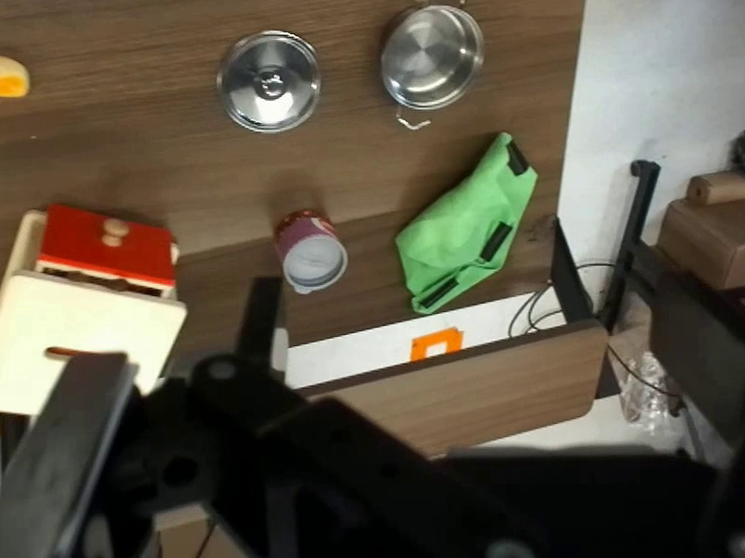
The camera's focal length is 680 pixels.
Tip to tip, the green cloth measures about 20.4 centimetres.
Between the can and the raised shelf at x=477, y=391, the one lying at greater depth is the raised shelf.
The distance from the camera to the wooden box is 61.1 centimetres.
